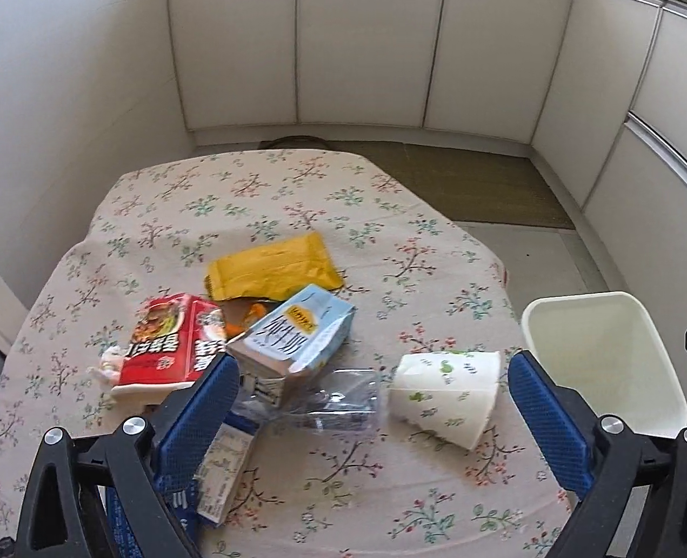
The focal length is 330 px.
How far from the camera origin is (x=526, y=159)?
3.411 ft

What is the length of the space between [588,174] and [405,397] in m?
0.83

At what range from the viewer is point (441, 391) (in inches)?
9.30

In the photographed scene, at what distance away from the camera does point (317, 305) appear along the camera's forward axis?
0.29m

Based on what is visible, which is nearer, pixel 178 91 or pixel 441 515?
pixel 441 515

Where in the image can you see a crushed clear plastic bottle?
(333, 406)

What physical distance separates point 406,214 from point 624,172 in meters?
0.59

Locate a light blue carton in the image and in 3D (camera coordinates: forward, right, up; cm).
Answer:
[295,338], at (25.2, -3.7, -4.6)

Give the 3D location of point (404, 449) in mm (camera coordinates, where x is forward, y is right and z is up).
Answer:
(241, 46, -138)

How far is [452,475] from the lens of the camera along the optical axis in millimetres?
222

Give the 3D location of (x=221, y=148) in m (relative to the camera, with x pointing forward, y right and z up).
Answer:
(1.044, -0.431, 0.443)

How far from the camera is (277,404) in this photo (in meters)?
0.21

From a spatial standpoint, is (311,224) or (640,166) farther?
(640,166)

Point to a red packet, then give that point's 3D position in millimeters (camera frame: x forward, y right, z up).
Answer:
(171, 344), at (209, -121, -46)

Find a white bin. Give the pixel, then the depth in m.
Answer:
[600, 360], 0.385 m

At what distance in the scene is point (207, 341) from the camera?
226mm

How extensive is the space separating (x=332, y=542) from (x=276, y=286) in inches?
9.22

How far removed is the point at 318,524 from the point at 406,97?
103.0 centimetres

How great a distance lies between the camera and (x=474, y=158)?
101.9cm

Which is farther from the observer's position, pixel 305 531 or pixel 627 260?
pixel 627 260

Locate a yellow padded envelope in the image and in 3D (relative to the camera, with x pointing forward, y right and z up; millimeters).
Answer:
(273,265), at (330, -70, 13)

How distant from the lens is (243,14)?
0.68 m

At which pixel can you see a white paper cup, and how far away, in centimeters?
(444, 395), 23.4 centimeters
